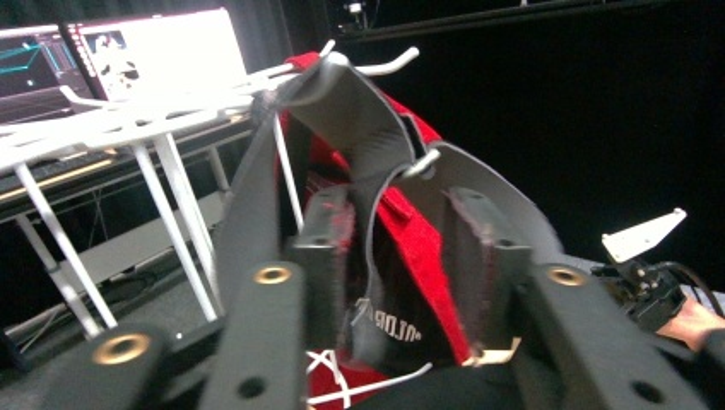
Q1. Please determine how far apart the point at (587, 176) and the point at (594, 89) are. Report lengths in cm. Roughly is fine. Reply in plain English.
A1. 27 cm or so.

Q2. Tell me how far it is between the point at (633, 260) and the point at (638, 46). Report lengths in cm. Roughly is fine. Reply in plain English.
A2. roughly 84 cm

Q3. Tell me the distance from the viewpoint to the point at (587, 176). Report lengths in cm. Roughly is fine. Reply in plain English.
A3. Its depth is about 119 cm.

